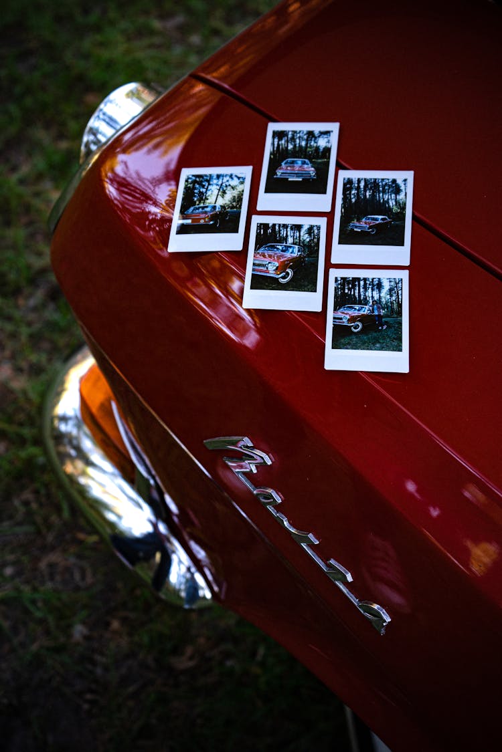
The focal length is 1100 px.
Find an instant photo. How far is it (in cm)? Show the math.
Location: (367, 320)
Edges: (367, 370), (368, 269)
Apparent size = sqrt((368 - 367)^2 + (370 - 269)^2) = 101 px
Physical size ≈ 7.9 cm
Depth = focal length * physical size / apparent size = 1100 * 7.9 / 101 = 86.0 cm
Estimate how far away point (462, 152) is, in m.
0.91
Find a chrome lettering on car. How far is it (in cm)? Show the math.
Location: (297, 535)
Edges: (221, 436), (385, 632)
Apparent size = sqrt((385 - 221)^2 + (632 - 436)^2) = 256 px
Physical size ≈ 19.7 cm
Depth = focal length * physical size / apparent size = 1100 * 19.7 / 256 = 84.6 cm
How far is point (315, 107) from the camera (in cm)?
94.8
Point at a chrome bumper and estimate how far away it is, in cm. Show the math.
Location: (118, 494)
Edges: (53, 388), (188, 607)
Apparent size = sqrt((188 - 53)^2 + (607 - 388)^2) = 257 px
Physical size ≈ 24.8 cm
Depth = focal length * physical size / apparent size = 1100 * 24.8 / 257 = 106.1 cm
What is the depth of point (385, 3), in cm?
100.6
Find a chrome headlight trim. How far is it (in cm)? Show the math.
Location: (104, 132)
Edges: (49, 228), (139, 83)
Apparent size = sqrt((139 - 49)^2 + (228 - 83)^2) = 171 px
Physical size ≈ 16.1 cm
Depth = focal length * physical size / apparent size = 1100 * 16.1 / 171 = 103.6 cm
